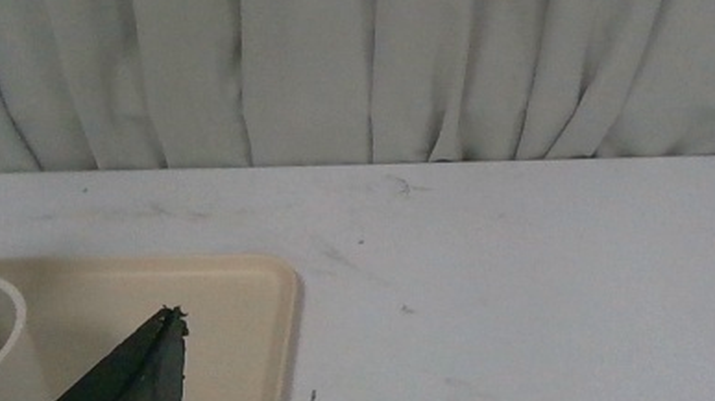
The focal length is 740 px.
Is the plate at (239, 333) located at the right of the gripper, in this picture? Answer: no
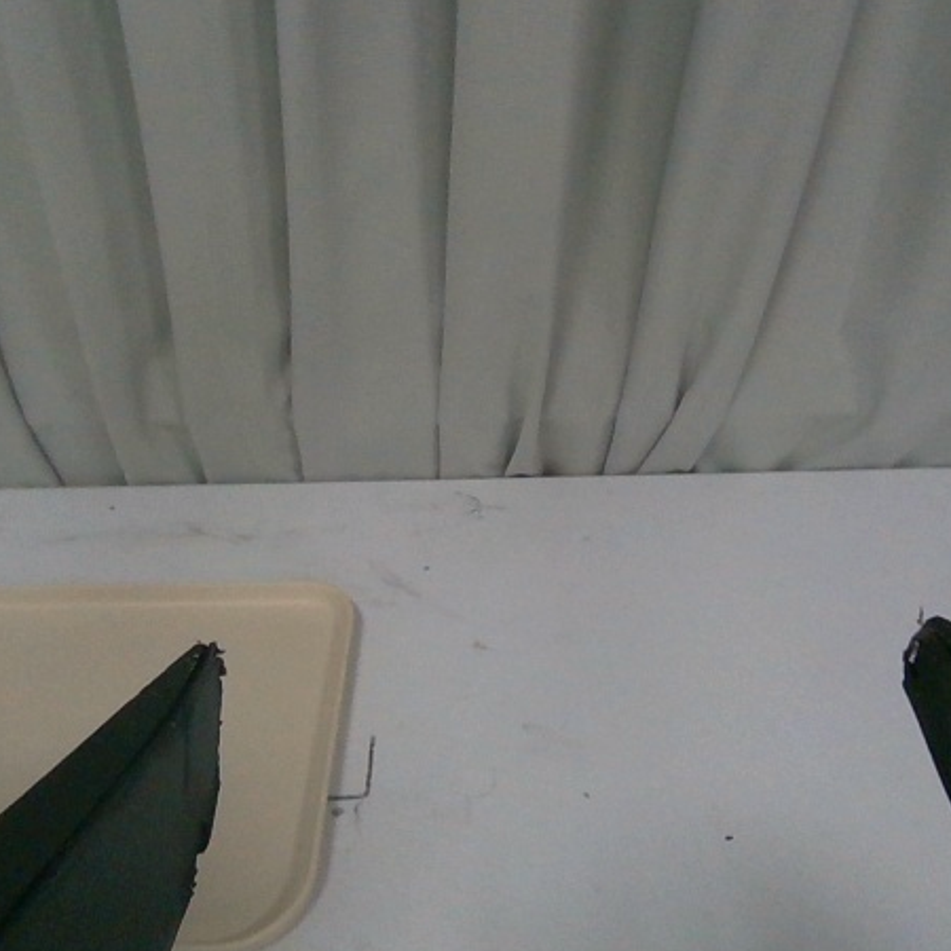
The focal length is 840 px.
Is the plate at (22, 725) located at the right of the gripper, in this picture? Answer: no
